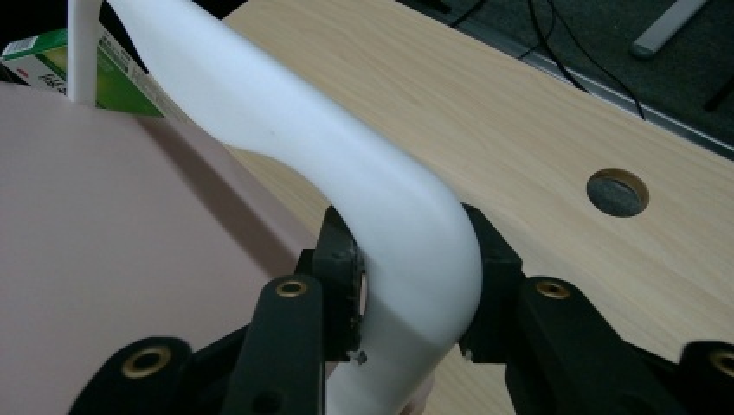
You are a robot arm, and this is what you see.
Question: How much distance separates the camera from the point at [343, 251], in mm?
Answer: Approx. 79 mm.

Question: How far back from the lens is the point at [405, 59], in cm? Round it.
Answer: Approx. 45 cm.

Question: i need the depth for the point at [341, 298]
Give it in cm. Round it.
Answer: Approx. 8 cm.

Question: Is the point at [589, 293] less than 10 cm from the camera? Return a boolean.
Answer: False

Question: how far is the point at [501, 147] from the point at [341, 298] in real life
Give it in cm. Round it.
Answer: Approx. 34 cm.

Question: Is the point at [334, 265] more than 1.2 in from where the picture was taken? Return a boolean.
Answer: True

